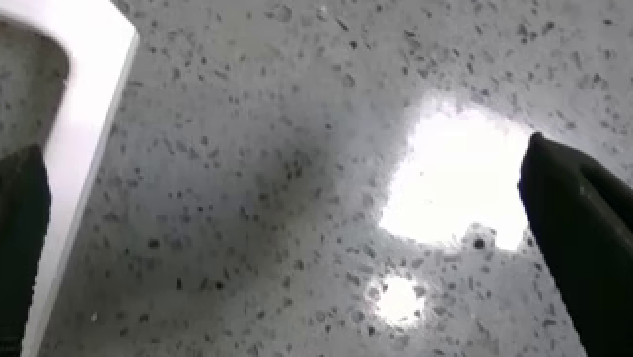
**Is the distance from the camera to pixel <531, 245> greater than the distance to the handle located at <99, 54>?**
Yes.

